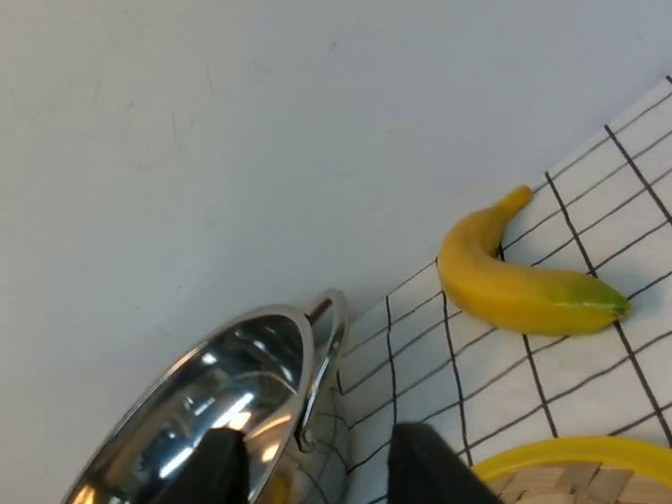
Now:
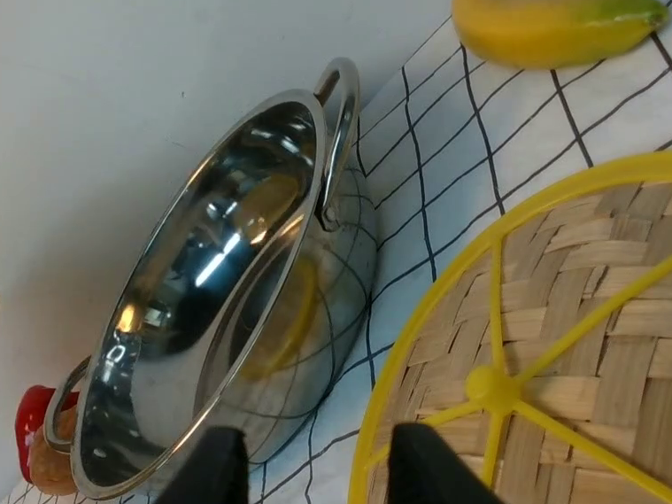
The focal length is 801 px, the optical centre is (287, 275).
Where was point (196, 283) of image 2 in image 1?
[161, 474]
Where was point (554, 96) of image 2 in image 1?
[525, 360]
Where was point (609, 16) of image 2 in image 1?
[578, 301]
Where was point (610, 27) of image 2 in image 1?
[578, 310]
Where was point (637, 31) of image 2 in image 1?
[601, 318]
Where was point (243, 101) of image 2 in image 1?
[235, 301]
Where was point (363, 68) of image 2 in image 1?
[351, 293]
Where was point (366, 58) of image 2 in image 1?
[355, 283]
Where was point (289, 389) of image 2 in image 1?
out of view
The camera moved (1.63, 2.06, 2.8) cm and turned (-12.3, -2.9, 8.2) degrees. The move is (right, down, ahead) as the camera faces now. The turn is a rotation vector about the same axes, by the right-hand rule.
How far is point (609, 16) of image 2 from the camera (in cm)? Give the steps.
Match in image 1: (578, 301)
Lens distortion: small
Without the rotation = (578, 301) rotated by (12.3, 2.9, -8.2) degrees = (620, 80)
Disparity in y = 80 - 16 = 64 px
Pixels from centre = 80 - 275 = -195 px
Depth = (focal length × move down - pixels from centre × move ahead) / disparity = (801 × 2.06 - (-195) × 2.8) / 64 = (1650.06 - (-546)) / 64 = 2196.06 / 64 = 34.3 cm
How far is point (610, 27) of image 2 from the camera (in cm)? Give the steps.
Match in image 1: (578, 310)
Lens distortion: small
Without the rotation = (578, 310) rotated by (12.3, 2.9, -8.2) degrees = (621, 89)
Disparity in y = 89 - 27 = 62 px
Pixels from centre = 89 - 275 = -186 px
Depth = (focal length × move down - pixels from centre × move ahead) / disparity = (801 × 2.06 - (-186) × 2.8) / 62 = (1650.06 - (-520.8)) / 62 = 2170.86 / 62 = 35.0 cm
